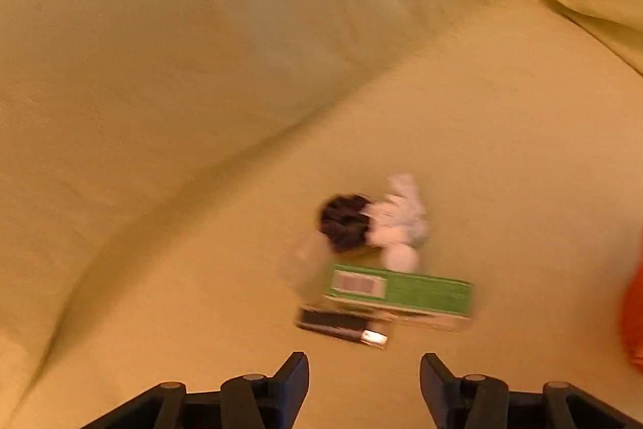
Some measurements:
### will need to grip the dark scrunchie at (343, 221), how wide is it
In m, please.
0.044 m

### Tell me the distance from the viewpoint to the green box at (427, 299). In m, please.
0.288 m

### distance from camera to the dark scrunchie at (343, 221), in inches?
13.4 in

